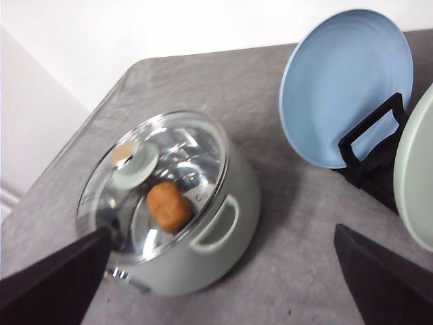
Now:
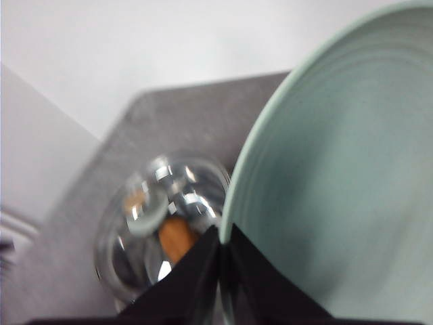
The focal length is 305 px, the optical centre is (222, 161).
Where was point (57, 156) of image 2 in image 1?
[46, 123]
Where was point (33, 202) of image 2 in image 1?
[18, 170]
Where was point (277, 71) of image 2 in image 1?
[283, 41]
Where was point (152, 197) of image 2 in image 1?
[142, 152]
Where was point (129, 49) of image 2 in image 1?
[127, 10]
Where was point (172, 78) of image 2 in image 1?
[170, 45]
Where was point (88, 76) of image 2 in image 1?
[82, 39]
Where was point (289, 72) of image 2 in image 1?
[295, 43]
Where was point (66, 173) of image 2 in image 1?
[54, 143]
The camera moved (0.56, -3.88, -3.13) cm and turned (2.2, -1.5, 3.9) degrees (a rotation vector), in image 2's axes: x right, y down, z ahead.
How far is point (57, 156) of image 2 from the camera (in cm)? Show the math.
Match in image 1: (46, 123)
Lens distortion: small
Without the rotation = (46, 123) rotated by (-2.2, 1.5, -3.9) degrees = (55, 147)
Shift in y = 147 - 156 = -9 px, too small to triangulate
Estimated depth ≈ 148.2 cm
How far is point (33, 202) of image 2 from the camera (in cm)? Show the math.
Match in image 1: (18, 170)
Lens distortion: small
Without the rotation = (18, 170) rotated by (-2.2, 1.5, -3.9) degrees = (30, 195)
Shift in y = 195 - 202 = -7 px, too small to triangulate
Estimated depth ≈ 142.4 cm
